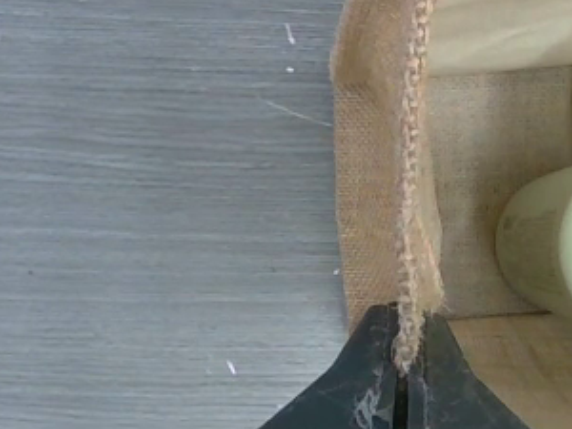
Operator: How far is the spot at pixel 201,119 from me, looking through this camera (inches)? Number only.
Robot: 14.7
Operator: Out of the spot at pixel 429,349 and the spot at pixel 233,265, which is closer in?
Robot: spot at pixel 429,349
Operator: distance the spot at pixel 429,349 and the spot at pixel 33,98
Give it in inches. Number only.
Robot: 12.3
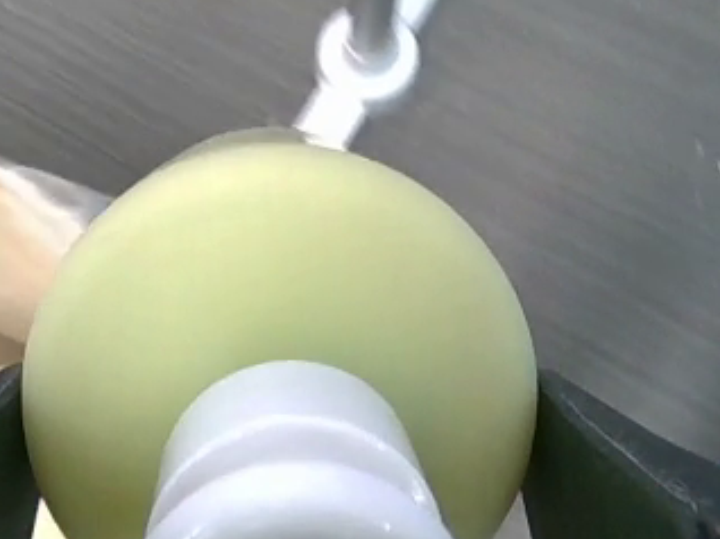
Operator: How far is the spot at pixel 410,241 from me, looking through this camera (inches)? Number only.
Robot: 4.8
Operator: distance the spot at pixel 648,374 and the spot at pixel 560,223
Give it in inches. Number only.
Robot: 3.8
